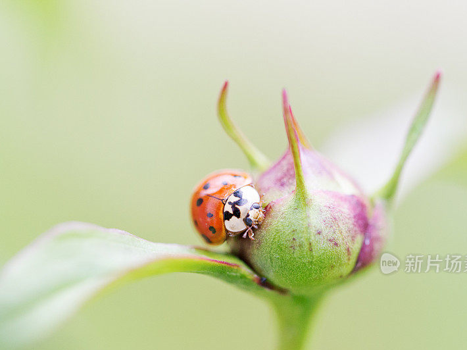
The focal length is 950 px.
### What's the depth to the green leaf at pixel (411, 137)?
From where the picture was taken, the green leaf at pixel (411, 137) is about 7.6 cm away.

### What's the distance to the peony bud at pixel (316, 212) from the camera position?
The depth of the peony bud at pixel (316, 212) is 7.1 cm.

### Is the surface at (350, 136) further back in the scene than the surface at (296, 258)? Yes or no?
yes

### Would the surface at (306, 222) be farther from the viewpoint than the surface at (466, 179)? Yes or no?
no

### Roughly how far is the peony bud at pixel (316, 212) from the green leaf at pixel (411, 137) in the actual scene?
The green leaf at pixel (411, 137) lies at a distance from the peony bud at pixel (316, 212) of about 1.1 cm.

